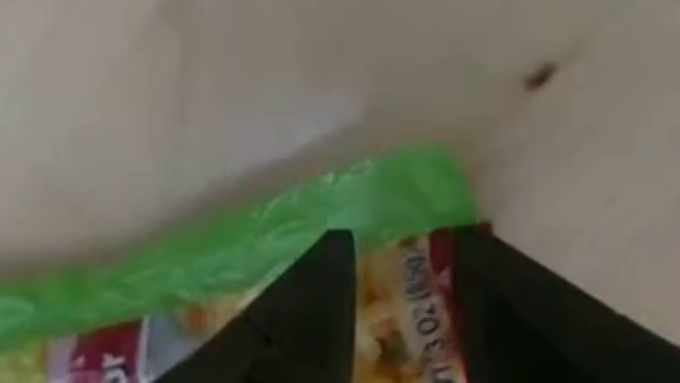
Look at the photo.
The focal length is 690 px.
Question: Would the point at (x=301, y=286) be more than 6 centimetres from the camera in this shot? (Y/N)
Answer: Y

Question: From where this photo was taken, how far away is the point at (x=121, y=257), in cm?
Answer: 14 centimetres

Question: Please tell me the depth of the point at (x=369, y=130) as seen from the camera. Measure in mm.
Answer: 122 millimetres

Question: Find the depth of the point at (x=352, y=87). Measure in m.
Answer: 0.12 metres

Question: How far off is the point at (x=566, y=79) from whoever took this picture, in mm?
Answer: 114 millimetres

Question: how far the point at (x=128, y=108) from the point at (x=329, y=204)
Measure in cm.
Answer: 4 centimetres

